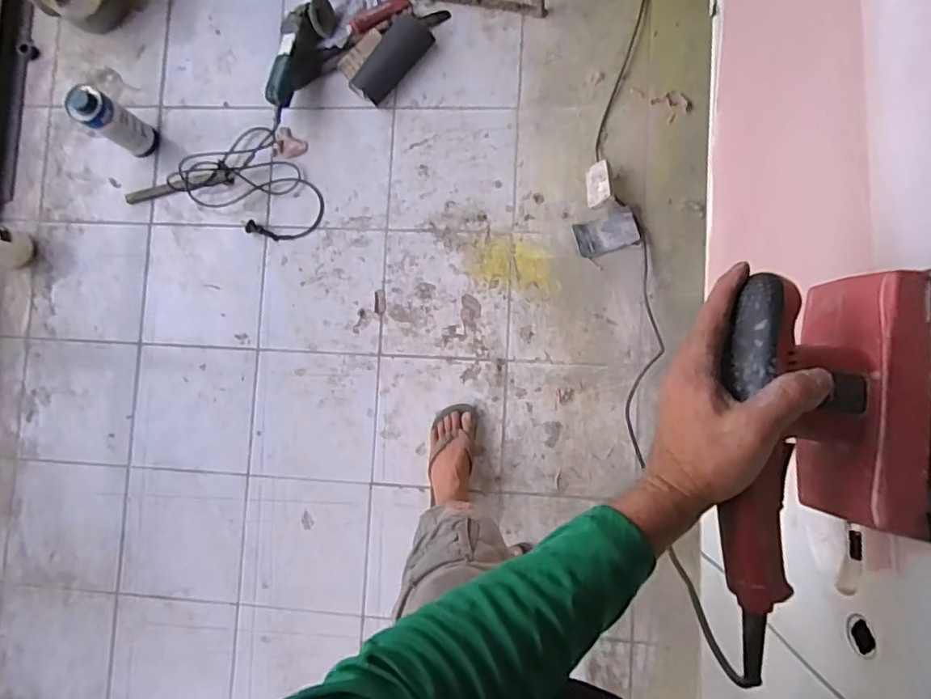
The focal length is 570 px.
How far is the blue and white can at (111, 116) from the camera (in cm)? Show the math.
Edges: (66, 93), (157, 147)
Real span ≈ 24.9 cm
Span in the image = √((157 − 66)² + (147 − 93)²) = 106 px
Depth = focal length × real span ÷ span in the image = 570 × 24.9 ÷ 106 = 133.9 cm
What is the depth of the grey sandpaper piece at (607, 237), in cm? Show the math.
Edges: (577, 243), (638, 224)
Real span ≈ 14.8 cm
Span in the image = √((638 − 577)² + (243 − 224)²) = 64 px
Depth = focal length × real span ÷ span in the image = 570 × 14.8 ÷ 64 = 131.8 cm
